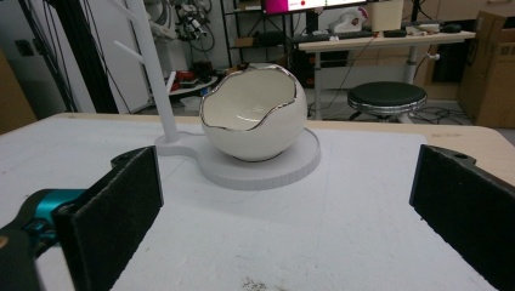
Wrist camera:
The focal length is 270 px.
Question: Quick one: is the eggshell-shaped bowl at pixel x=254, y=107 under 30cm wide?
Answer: yes

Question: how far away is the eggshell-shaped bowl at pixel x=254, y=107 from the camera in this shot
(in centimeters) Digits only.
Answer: 36.4

